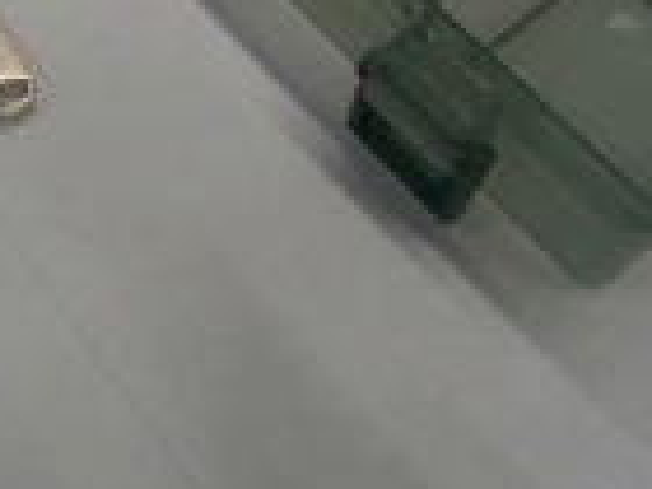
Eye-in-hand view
Prompt: Do you think the spot at pixel (435, 39) or the spot at pixel (356, 132) is closer to the camera?
Response: The spot at pixel (435, 39)

Prompt: Depth reading at the spot at pixel (556, 440)? Round it. Spell it out.
Response: Eighteen centimetres

Prompt: Estimate the camera's range to the spot at pixel (207, 360). Round it. Spell it out.
Response: Eighteen centimetres

Prompt: How distant is the spot at pixel (81, 426) from the spot at pixel (435, 39)? Round it. Spell it out.
Response: Nine centimetres

Prompt: If I'm looking through this camera, how far away is the spot at pixel (537, 426)? Round it. Spell it out.
Response: Eighteen centimetres

Prompt: I'd like the distance from the camera to the spot at pixel (547, 407). Round it. Spell it out.
Response: Eighteen centimetres

Prompt: I'd like the distance from the camera to the spot at pixel (81, 426). Round it. Spell it out.
Response: Seventeen centimetres

Prompt: Kindly provide the distance between the spot at pixel (207, 360) and the spot at pixel (547, 407). Round it. Spell it out.
Response: Six centimetres

